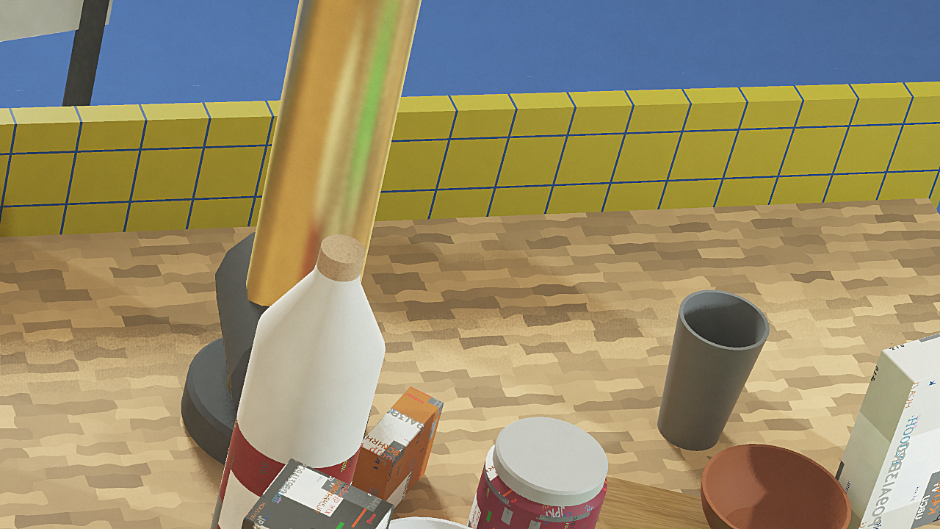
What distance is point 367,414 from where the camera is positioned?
2493mm

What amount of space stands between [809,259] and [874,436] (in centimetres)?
35.8

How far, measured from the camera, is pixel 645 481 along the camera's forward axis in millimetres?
2794

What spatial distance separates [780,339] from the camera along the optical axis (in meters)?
2.968

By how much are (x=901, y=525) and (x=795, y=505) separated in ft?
0.280

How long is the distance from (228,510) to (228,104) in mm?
444

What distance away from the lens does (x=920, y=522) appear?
2.817m

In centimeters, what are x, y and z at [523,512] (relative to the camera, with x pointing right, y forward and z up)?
(3.8, 260.6, -17.6)

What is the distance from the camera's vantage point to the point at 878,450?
272.9 cm

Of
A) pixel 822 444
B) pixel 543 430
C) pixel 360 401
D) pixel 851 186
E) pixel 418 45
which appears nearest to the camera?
pixel 360 401

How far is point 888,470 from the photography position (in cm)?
273.9

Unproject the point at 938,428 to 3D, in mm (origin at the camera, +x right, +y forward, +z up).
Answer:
(350, 2742, -123)

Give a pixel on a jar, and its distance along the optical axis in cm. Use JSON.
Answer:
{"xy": [541, 478], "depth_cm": 260.2}

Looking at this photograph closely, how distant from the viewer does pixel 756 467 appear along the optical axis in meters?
2.788

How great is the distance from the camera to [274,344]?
244.6 centimetres

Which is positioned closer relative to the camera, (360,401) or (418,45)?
(360,401)

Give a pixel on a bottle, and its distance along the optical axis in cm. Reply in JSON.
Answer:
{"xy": [305, 383], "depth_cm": 244.0}

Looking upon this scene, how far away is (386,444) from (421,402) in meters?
0.058

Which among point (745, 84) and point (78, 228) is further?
point (745, 84)
